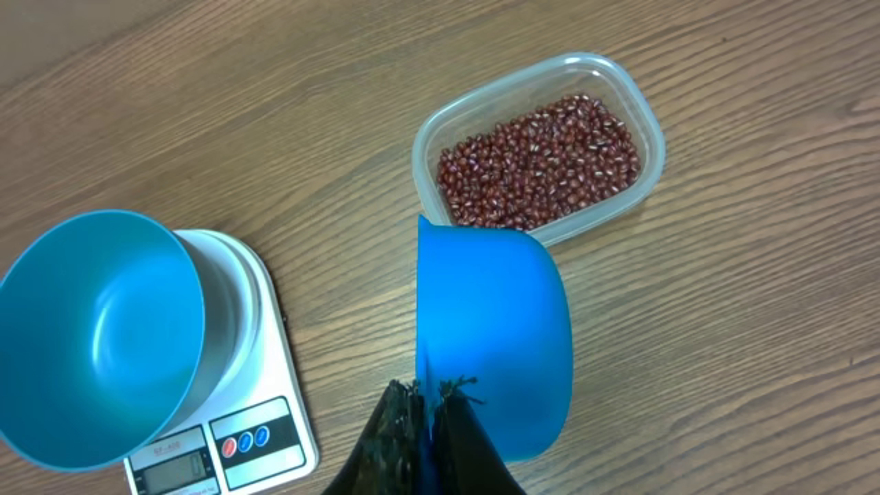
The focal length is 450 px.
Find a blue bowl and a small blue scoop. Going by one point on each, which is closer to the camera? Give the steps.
Blue bowl: pixel (102, 303), depth ≈ 35.4 cm
Small blue scoop: pixel (492, 322), depth ≈ 9.6 cm
Comparison: 9.6 < 35.4
Answer: small blue scoop
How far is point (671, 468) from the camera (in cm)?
31.0
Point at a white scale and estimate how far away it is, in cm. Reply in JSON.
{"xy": [239, 448], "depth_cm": 34.4}
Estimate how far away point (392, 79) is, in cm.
41.0
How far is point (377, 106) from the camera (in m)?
0.41
